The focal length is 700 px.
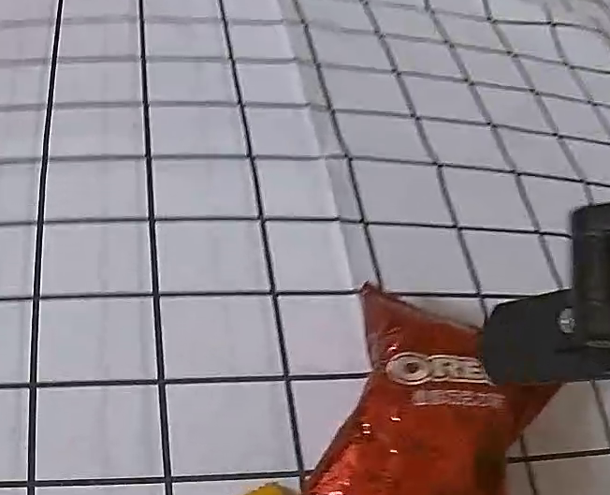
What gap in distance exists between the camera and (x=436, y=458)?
8.32 inches

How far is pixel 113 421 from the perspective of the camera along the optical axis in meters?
0.235

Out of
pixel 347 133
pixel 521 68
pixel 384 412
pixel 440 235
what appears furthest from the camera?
pixel 521 68

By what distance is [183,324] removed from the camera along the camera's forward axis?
265mm

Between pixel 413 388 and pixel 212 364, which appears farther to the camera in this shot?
pixel 212 364

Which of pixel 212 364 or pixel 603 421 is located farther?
pixel 603 421

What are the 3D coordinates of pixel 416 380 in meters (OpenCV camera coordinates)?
(0.037, 0.042, 0.224)

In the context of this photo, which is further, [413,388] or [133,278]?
[133,278]

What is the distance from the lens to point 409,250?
1.031ft

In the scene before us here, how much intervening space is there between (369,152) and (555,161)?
0.116 metres

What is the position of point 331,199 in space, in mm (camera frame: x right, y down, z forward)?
(12, -22, 322)

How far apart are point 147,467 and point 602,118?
0.359 metres

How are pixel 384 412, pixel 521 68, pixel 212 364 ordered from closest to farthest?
pixel 384 412 < pixel 212 364 < pixel 521 68

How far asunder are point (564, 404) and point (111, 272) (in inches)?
7.78

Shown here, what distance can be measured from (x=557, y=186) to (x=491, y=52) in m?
0.116

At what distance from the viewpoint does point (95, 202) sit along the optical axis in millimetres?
293

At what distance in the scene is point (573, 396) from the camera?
287mm

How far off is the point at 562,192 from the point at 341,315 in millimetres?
164

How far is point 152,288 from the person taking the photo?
0.272 meters

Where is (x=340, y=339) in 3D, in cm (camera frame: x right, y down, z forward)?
(1.4, 3.6, 27.7)

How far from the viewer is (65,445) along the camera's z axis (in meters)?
0.225

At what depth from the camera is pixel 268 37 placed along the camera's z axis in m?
0.391

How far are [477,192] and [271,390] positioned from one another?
6.26 inches
